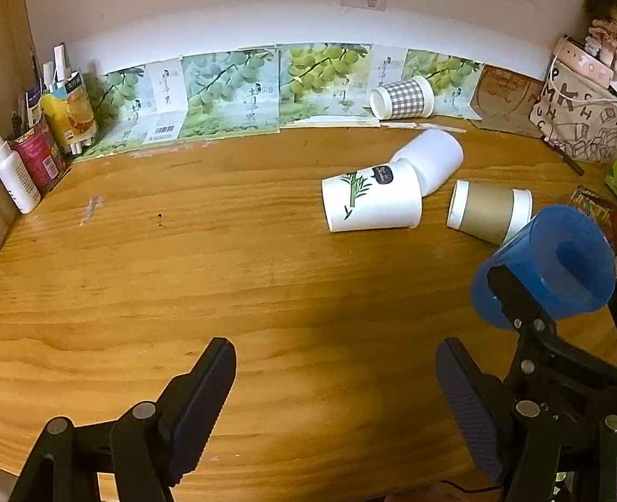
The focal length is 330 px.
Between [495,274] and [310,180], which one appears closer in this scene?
[495,274]

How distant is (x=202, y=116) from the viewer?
48.0 cm

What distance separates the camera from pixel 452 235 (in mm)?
337

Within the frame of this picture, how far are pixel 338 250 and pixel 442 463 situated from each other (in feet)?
0.703

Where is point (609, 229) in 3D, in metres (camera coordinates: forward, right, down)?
(0.287, 0.379, -0.030)

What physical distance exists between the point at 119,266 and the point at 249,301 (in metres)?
0.149

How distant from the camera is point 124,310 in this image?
271 millimetres

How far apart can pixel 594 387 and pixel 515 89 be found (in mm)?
635

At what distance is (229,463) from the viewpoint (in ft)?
0.649

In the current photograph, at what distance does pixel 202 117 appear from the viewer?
1.567 feet

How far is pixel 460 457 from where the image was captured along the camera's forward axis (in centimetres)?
19.7

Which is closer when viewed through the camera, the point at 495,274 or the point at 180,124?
the point at 495,274

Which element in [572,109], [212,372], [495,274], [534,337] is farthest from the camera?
[572,109]

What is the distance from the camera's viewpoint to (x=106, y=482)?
174mm

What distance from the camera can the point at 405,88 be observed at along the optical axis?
0.444m

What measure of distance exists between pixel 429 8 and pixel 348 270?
440 mm

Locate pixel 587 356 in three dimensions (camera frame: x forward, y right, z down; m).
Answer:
(0.108, 0.131, 0.050)

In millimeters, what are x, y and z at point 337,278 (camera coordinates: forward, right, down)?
(300, 26, 25)

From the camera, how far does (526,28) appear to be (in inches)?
15.78

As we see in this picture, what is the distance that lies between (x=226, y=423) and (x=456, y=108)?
608 millimetres

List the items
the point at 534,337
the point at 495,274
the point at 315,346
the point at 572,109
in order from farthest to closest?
the point at 572,109 → the point at 315,346 → the point at 495,274 → the point at 534,337

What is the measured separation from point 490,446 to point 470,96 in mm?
636

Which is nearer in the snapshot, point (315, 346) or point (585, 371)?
point (585, 371)
